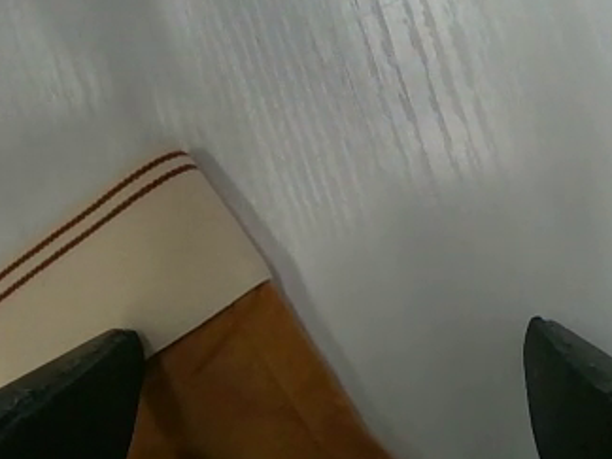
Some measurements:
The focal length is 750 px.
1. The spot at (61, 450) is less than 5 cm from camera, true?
no
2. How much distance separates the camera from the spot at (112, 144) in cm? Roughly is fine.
17 cm
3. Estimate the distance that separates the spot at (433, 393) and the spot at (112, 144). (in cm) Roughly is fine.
9 cm
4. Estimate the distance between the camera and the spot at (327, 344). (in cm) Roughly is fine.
16 cm
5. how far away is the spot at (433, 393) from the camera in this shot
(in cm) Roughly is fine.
15 cm
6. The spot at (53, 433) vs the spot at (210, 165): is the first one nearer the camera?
yes
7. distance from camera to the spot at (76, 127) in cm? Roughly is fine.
17 cm
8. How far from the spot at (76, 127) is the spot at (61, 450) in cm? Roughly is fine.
8 cm
